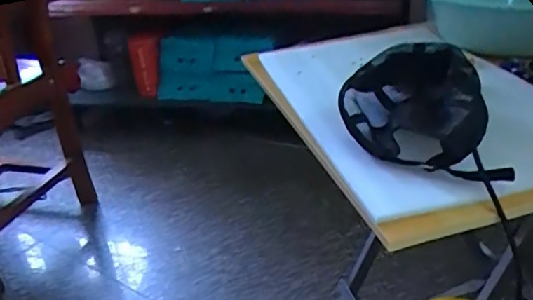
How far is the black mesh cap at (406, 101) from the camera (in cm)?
63.5
